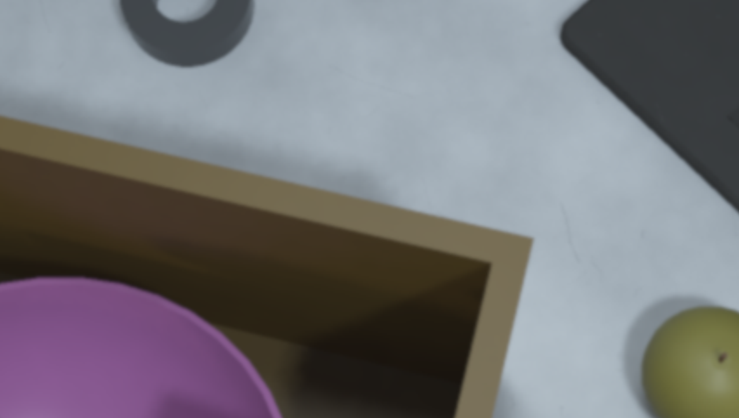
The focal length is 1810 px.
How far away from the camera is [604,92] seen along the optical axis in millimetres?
875

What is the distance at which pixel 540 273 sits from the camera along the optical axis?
2.788 ft

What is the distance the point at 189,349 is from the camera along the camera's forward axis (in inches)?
29.26

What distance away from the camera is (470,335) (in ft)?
2.41

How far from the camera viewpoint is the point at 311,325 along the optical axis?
791mm

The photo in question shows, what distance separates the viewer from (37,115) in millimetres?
877
